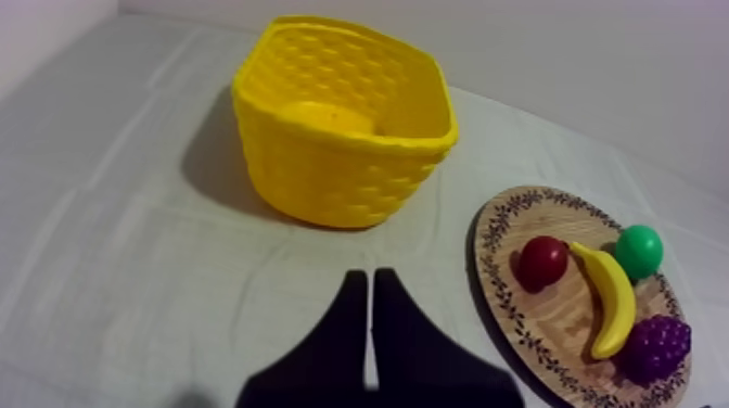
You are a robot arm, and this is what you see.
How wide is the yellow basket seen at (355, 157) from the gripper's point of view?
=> 18.2 centimetres
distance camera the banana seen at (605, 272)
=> 40.7 centimetres
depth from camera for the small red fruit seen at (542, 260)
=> 38.3 centimetres
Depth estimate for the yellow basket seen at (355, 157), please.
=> 31.4 centimetres
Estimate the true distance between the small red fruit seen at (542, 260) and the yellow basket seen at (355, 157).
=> 21.4 centimetres
